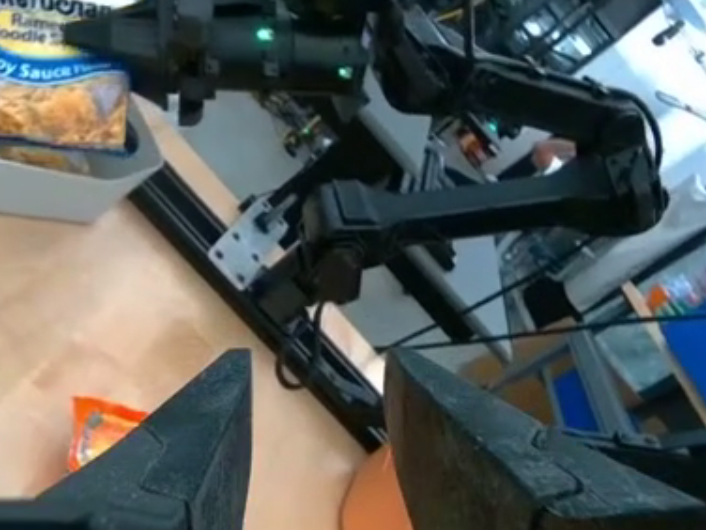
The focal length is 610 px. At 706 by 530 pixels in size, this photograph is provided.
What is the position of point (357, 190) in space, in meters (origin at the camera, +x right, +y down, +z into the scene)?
(0.002, -0.067, 0.560)

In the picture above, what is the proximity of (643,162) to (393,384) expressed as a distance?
50.8 centimetres

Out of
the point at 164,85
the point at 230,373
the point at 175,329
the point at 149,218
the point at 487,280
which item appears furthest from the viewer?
the point at 487,280

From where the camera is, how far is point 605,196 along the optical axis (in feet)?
1.831

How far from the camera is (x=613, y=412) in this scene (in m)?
2.635

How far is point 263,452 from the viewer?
0.488m

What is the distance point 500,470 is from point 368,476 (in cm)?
48.9

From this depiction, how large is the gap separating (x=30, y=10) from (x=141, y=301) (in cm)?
22.6

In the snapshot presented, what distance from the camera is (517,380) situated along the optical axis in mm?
3319

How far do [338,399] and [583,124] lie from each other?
0.324m

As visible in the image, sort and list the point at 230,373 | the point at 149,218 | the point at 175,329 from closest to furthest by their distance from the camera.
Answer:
the point at 230,373, the point at 175,329, the point at 149,218

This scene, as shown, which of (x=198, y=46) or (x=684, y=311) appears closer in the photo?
(x=198, y=46)

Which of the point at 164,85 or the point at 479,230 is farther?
the point at 479,230

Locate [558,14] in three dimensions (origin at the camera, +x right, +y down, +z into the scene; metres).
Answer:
(1.441, -1.789, 4.598)

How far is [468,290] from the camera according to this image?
1.001 m

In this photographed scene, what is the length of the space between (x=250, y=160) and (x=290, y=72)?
8.330 feet

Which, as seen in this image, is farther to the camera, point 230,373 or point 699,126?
point 699,126

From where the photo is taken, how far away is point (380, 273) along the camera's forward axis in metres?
0.953

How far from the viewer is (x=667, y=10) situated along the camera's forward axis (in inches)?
178.25

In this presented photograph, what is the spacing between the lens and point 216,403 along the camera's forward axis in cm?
7.8

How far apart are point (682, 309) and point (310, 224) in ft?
7.837

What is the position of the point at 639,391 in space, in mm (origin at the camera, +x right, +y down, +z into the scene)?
(1503, 677, 3460)

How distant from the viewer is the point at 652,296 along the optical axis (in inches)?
110.81
